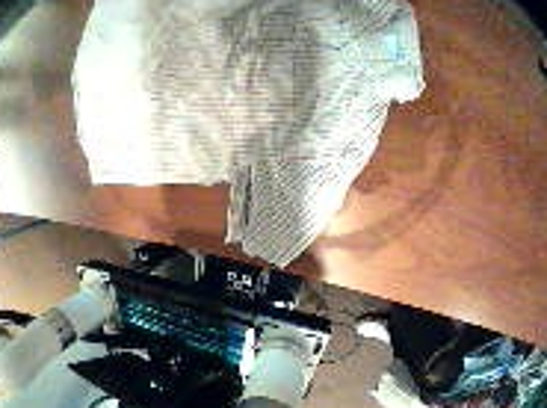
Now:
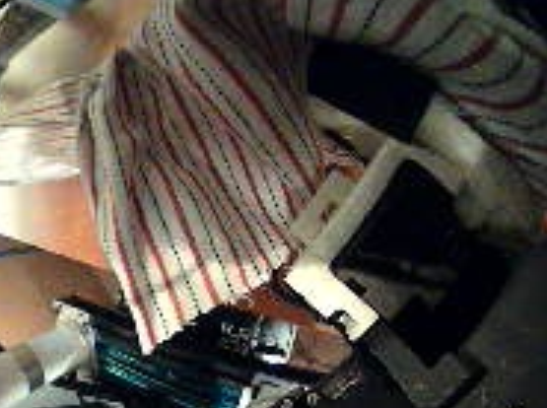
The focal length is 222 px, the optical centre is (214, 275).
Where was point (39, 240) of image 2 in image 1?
[53, 213]
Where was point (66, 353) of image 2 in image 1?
[92, 310]
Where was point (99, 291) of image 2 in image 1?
[116, 253]
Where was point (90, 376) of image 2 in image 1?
[115, 329]
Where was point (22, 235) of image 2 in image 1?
[35, 210]
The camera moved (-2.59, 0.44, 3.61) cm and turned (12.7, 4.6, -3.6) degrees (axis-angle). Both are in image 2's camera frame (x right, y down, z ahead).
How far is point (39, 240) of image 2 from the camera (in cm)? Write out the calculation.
In image 1: (53, 213)
Lens distortion: too large to triangulate
Estimated depth ≈ 37.1 cm
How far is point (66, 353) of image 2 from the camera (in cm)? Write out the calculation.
In image 1: (92, 310)
Lens distortion: too large to triangulate
Estimated depth ≈ 38.8 cm
